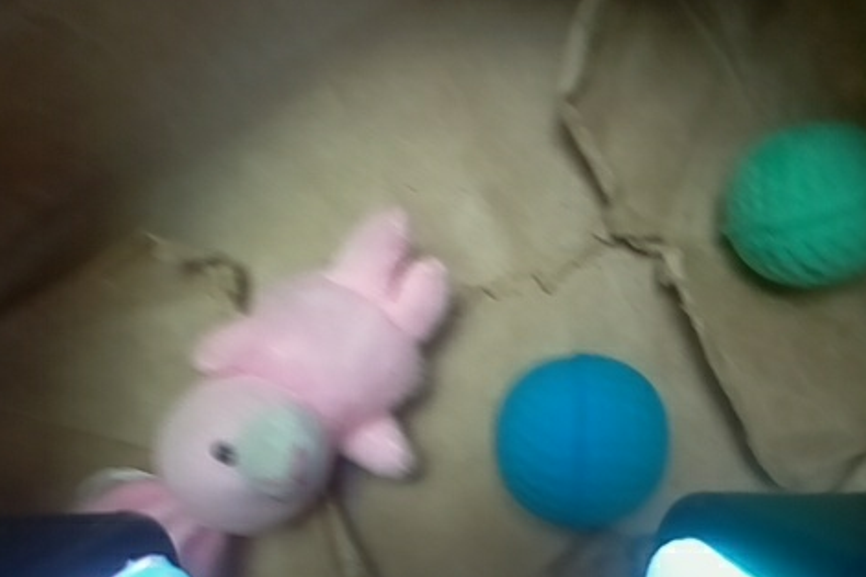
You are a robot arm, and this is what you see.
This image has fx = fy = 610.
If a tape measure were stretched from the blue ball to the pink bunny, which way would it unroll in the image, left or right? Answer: left
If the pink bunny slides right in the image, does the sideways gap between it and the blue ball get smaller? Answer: yes
